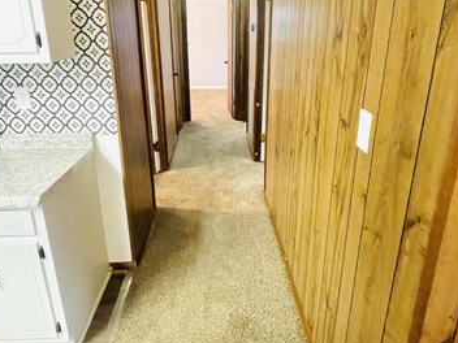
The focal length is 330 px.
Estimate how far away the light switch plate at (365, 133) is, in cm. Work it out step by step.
Endpoints: (366, 109), (362, 152)
Real size ≈ 12.9 cm
Size in the image = √((366 − 362)² + (152 − 109)²) = 43 px
Depth = focal length × real size ÷ size in the image = 330 × 12.9 ÷ 43 = 99.0 cm
